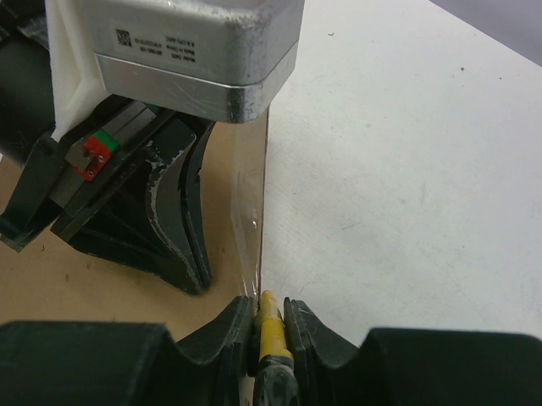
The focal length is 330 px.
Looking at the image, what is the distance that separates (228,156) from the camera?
0.28 m

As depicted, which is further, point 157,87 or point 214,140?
point 214,140

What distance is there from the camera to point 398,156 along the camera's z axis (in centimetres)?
30.3

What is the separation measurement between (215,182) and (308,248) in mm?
93

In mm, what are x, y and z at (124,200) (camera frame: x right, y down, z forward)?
(-71, -1, 163)

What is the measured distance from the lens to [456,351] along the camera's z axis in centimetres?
3.4

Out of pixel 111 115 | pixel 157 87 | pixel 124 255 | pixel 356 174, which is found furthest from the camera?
pixel 356 174

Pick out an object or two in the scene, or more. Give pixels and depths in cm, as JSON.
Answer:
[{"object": "lid", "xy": [85, 279], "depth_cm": 23.6}]

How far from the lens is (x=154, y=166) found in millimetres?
137

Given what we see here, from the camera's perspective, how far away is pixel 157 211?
15.6cm

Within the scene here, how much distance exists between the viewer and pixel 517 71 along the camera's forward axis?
345 mm

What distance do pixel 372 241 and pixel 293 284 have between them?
2.99 inches

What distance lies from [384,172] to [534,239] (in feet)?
0.48

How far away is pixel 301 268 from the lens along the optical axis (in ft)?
0.87

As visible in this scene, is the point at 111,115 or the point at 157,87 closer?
the point at 157,87

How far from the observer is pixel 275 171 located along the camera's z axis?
28.6cm

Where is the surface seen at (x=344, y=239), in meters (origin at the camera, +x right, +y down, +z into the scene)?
(0.062, 0.031, 0.275)
